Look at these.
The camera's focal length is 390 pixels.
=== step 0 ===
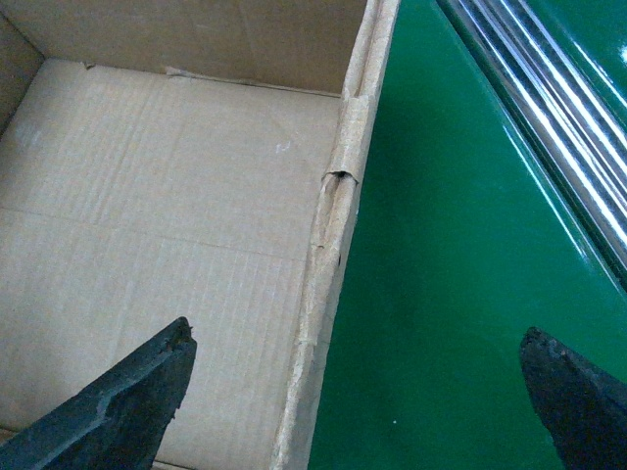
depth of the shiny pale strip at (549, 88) 35.2 centimeters
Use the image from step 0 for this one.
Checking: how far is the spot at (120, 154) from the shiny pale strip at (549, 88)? 37.9 centimeters
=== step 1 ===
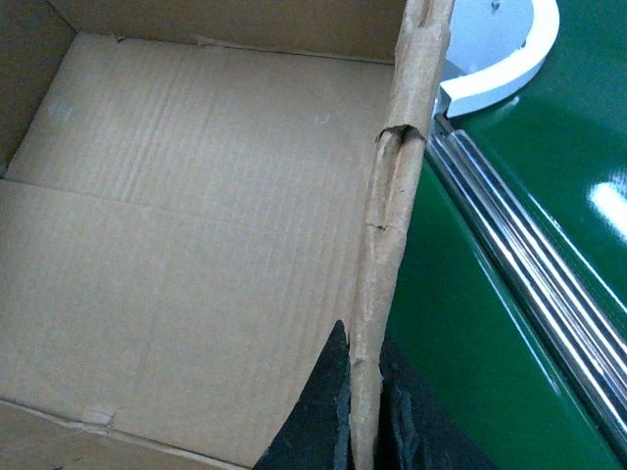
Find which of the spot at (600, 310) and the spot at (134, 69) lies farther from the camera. the spot at (600, 310)
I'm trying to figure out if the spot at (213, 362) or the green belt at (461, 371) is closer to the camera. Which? the spot at (213, 362)
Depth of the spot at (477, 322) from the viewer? 40.8 centimeters
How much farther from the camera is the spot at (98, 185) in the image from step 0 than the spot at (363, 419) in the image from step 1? 23.8 centimeters
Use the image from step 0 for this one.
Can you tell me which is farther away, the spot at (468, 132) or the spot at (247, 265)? the spot at (468, 132)
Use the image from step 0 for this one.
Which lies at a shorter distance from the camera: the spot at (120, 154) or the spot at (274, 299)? the spot at (274, 299)
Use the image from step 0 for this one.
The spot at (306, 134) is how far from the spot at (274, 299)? 13.8 centimeters
